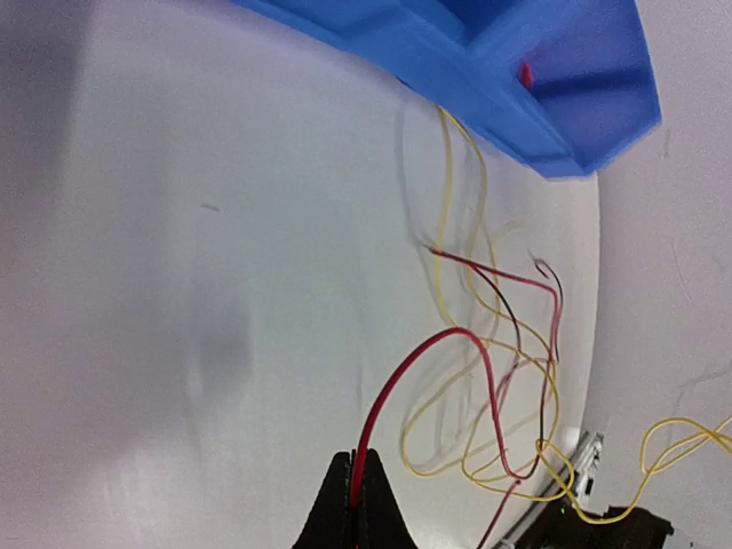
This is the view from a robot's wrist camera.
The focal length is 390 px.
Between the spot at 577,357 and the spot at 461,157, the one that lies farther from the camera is the spot at 577,357.
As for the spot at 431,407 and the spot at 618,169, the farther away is the spot at 618,169.
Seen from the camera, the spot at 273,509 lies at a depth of one hundred thirty-five millimetres.
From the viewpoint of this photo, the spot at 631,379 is four hundred fifty-six millimetres away.
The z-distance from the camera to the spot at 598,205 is four hundred ninety-four millimetres.
